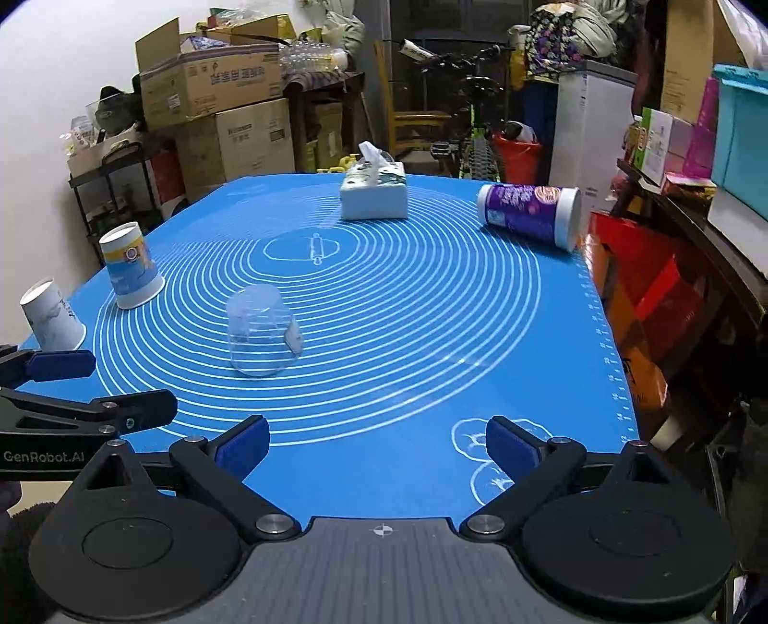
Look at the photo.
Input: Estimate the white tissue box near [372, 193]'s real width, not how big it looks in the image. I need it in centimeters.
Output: My estimate is 8.6 centimeters.
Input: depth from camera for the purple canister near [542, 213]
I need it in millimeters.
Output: It's about 364 millimeters away.
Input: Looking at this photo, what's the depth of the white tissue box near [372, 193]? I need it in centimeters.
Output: I'd say 43.5 centimeters.
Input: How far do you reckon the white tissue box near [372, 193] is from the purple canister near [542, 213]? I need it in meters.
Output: Looks like 0.213 meters.
